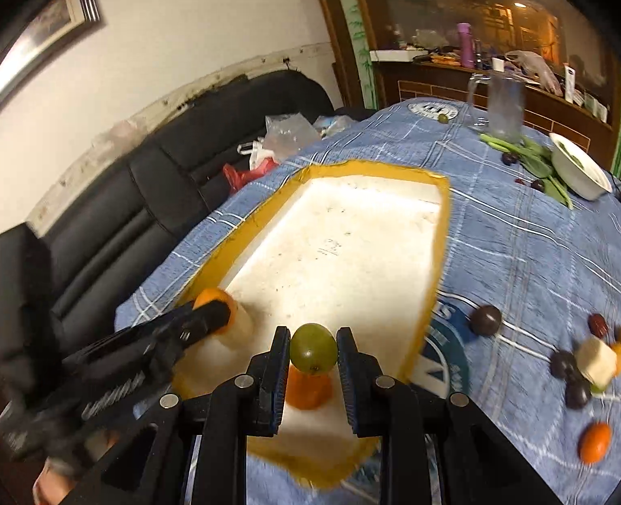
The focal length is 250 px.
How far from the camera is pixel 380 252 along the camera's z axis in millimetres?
236

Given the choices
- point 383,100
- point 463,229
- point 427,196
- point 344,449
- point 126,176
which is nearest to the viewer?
point 344,449

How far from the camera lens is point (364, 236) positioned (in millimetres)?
255

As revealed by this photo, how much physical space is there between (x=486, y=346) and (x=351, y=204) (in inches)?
8.43

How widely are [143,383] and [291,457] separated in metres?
0.09

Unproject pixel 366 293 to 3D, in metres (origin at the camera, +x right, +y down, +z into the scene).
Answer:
(0.048, 0.035, 0.208)

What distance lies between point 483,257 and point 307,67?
1.57 meters

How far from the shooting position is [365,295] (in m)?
0.21

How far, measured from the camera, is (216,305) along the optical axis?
0.15 metres

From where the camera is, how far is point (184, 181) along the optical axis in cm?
82.8

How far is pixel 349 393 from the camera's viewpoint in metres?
0.08

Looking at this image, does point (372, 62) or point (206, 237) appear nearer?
point (206, 237)

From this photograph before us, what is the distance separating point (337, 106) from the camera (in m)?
1.48

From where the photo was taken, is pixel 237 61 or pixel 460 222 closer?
pixel 460 222

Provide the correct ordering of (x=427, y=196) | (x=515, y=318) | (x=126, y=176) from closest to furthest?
(x=515, y=318), (x=427, y=196), (x=126, y=176)

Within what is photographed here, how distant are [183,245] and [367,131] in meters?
0.38

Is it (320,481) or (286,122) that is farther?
(286,122)

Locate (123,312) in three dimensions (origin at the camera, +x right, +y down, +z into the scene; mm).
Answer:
(-234, 71, 240)

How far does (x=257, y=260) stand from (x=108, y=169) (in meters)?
0.93

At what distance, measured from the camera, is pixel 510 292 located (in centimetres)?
16.9

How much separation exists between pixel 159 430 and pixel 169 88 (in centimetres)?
127.6

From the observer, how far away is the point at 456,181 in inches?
10.96

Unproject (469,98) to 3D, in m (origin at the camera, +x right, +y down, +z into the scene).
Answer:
(0.294, -0.293, 0.324)
